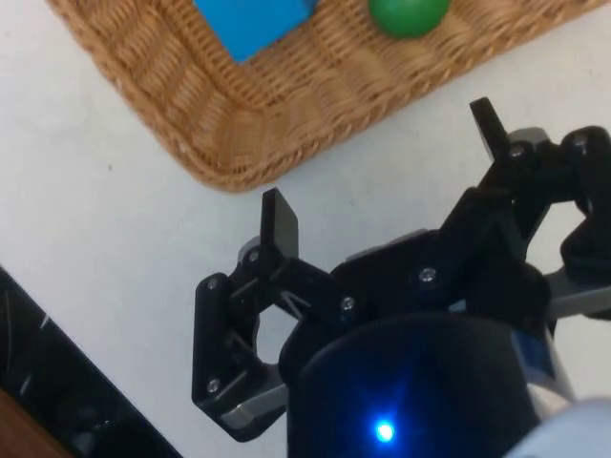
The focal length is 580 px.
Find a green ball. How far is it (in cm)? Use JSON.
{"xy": [410, 14], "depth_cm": 32.1}
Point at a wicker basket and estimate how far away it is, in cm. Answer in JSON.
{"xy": [240, 125], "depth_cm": 39.0}
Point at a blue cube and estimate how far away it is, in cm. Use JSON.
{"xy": [250, 21], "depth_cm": 30.8}
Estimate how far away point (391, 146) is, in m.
0.410
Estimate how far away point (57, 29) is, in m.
0.397
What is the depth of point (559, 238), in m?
0.432
